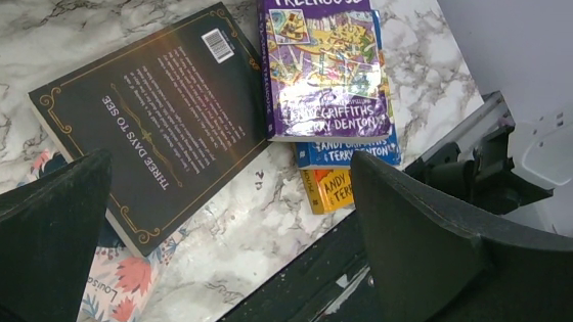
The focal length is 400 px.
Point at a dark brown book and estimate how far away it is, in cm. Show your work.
Position in the image: (171, 103)
Endpoints: (122, 49), (218, 188)
Span in the image = √((218 - 122)² + (188 - 49)²) = 169 px
True span ≈ 14.2 cm
Distance from the camera = focal length × true span / span in the image = 400 × 14.2 / 169 = 33.6 cm
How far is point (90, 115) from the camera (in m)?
0.301
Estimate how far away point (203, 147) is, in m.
0.349
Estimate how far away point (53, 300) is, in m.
0.104
